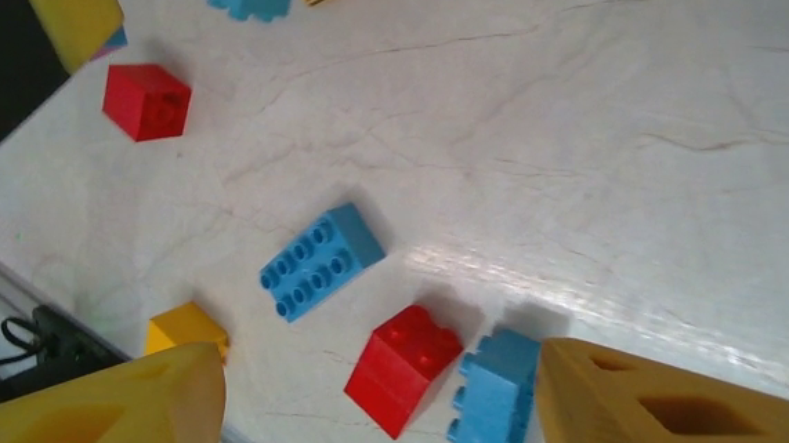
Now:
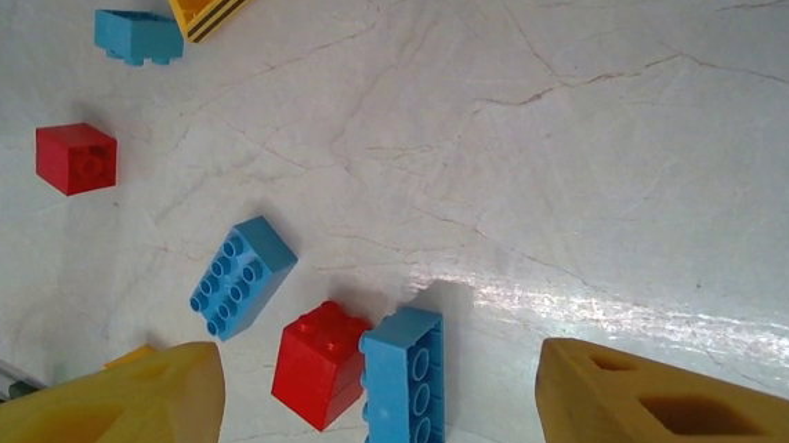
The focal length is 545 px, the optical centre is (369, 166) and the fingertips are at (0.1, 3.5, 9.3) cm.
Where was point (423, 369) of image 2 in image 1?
[520, 400]
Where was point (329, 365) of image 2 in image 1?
[420, 378]
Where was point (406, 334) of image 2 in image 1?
[516, 367]
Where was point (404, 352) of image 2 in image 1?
[515, 387]
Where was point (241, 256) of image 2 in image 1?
[329, 244]
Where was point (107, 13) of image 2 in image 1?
out of view
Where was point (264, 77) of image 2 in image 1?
[384, 58]
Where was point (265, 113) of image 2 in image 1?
[378, 97]
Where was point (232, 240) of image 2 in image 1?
[323, 227]
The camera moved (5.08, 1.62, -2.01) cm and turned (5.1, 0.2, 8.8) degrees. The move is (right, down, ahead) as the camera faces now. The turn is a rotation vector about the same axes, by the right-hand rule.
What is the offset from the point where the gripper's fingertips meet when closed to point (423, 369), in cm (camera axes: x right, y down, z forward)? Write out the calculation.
In image 1: (520, 400)
Lens distortion: small
Without the rotation = (520, 400) rotated by (-5.1, -0.2, -8.8) degrees = (563, 432)
Disparity in x = 563 - 423 = 140 px
Pixels from centre = 563 - 369 = 194 px
Depth = (focal length × move right - pixels from centre × move ahead) / disparity = (545 × 5.08 - 194 × (-2.01)) / 140 = (2768.6 - (-389.94)) / 140 = 3158.54 / 140 = 22.6 cm
Right of the camera = (x - centre x) × depth / focal length = (423 - 369) × 22.6 / 545 = 2.2 cm
Down from the camera = (y - centre y) × depth / focal length = (369 - 166) × 22.6 / 545 = 8.4 cm
From the fingertips = (right, down, depth) - fingertips = (2.2, 8.4, 22.6) - (0.1, 3.5, 9.3) = (2.1, 4.9, 13.3) cm
Is that point where the fingertips would close? no
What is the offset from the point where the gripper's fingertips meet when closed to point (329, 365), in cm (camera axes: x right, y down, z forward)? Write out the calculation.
In image 1: (420, 378)
Lens distortion: small
Without the rotation = (420, 378) rotated by (-5.1, -0.2, -8.8) degrees = (457, 425)
Disparity in x = 457 - 329 = 128 px
Pixels from centre = 457 - 369 = 88 px
Depth = (focal length × move right - pixels from centre × move ahead) / disparity = (545 × 5.08 - 88 × (-2.01)) / 128 = (2768.6 - (-176.88)) / 128 = 2945.48 / 128 = 23.0 cm
Right of the camera = (x - centre x) × depth / focal length = (329 - 369) × 23.0 / 545 = -1.7 cm
Down from the camera = (y - centre y) × depth / focal length = (365 - 166) × 23.0 / 545 = 8.4 cm
From the fingertips = (right, down, depth) - fingertips = (-1.7, 8.4, 23.0) - (0.1, 3.5, 9.3) = (-1.8, 4.9, 13.7) cm
Is that point where the fingertips would close? no
